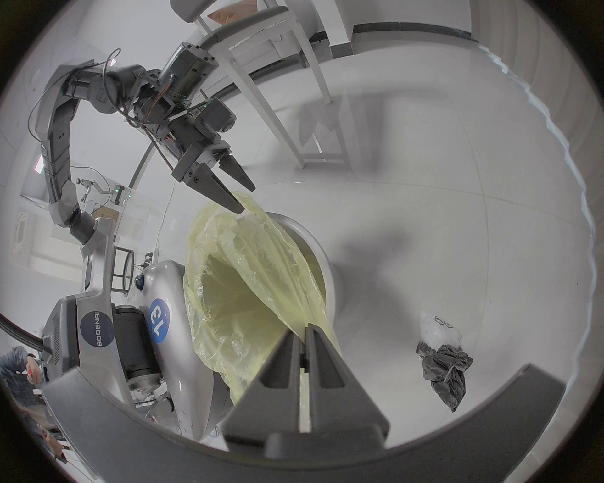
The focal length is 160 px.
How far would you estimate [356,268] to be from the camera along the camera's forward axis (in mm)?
377

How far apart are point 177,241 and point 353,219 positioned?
882 mm

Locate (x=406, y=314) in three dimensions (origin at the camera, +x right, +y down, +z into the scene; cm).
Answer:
(23.5, 16.0, 30.4)

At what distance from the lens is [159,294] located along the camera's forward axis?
28.9cm

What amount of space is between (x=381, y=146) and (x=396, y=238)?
297 mm

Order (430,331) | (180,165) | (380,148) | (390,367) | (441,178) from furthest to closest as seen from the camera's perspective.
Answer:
(380,148), (441,178), (390,367), (430,331), (180,165)

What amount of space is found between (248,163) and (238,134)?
0.312 meters

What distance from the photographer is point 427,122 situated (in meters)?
0.375

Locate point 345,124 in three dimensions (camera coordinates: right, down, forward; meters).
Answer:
(0.161, -0.427, 0.500)

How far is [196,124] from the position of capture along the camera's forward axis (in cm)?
14.3

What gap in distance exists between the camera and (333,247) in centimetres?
41.4

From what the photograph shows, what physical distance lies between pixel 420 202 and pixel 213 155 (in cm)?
44.4

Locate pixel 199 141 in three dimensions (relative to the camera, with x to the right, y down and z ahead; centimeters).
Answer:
(-11.0, -10.9, 14.1)

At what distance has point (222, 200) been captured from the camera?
0.557ft

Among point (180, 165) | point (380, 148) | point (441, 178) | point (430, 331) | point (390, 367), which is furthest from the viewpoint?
point (380, 148)

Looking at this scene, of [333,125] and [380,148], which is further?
[333,125]

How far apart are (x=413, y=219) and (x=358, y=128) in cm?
36.8

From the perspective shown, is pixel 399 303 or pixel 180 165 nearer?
pixel 180 165

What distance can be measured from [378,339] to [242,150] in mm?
910

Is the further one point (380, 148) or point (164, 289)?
point (380, 148)

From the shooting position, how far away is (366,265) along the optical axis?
369mm

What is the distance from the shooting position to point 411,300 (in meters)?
0.307

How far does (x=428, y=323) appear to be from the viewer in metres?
0.255
